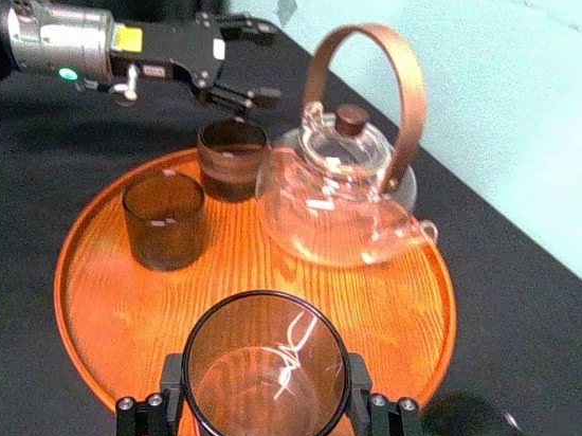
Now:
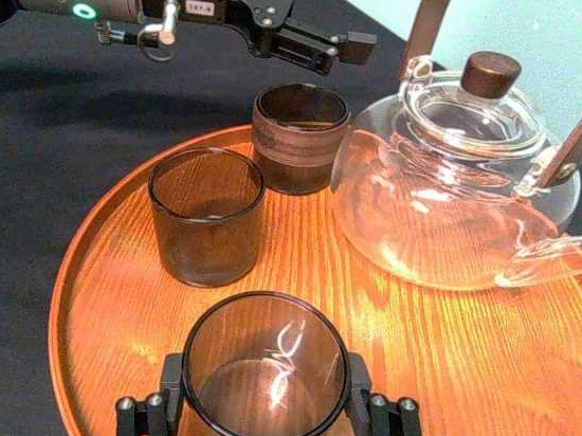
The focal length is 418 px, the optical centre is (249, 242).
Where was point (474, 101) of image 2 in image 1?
[344, 137]
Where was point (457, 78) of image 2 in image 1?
[333, 121]
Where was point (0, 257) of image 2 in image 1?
[8, 256]
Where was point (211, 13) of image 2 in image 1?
[162, 74]
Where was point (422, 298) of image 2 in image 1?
[319, 274]
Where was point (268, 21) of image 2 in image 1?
[203, 83]
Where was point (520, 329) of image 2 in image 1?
[383, 292]
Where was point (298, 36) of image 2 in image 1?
[225, 93]
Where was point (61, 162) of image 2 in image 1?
[47, 180]
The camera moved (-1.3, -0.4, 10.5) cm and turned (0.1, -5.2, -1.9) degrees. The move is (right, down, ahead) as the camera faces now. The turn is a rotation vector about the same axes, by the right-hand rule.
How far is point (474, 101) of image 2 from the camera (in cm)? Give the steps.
Match in image 1: (344, 137)
Lens distortion: small
Corrected for the turn = (344, 137) rotated by (-0.1, 5.2, 1.9) degrees = (388, 139)
Disparity in x = 388 - 474 = -86 px
Pixels from centre = 388 - 249 = 139 px
Depth = (focal length · move right - pixels from centre · move ahead) / disparity = (418 · (-1.3) - 139 · 10.5) / (-86) = (-543.4 - 1459.5) / (-86) = -2002.9 / (-86) = 23.3 cm
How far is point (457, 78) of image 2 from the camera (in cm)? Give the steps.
Match in image 1: (333, 121)
Lens distortion: small
Corrected for the turn = (333, 121) rotated by (-0.1, 5.2, 1.9) degrees = (377, 123)
Disparity in x = 377 - 457 = -80 px
Pixels from centre = 377 - 249 = 128 px
Depth = (focal length · move right - pixels from centre · move ahead) / disparity = (418 · (-1.3) - 128 · 10.5) / (-80) = (-543.4 - 1344) / (-80) = -1887.4 / (-80) = 23.6 cm
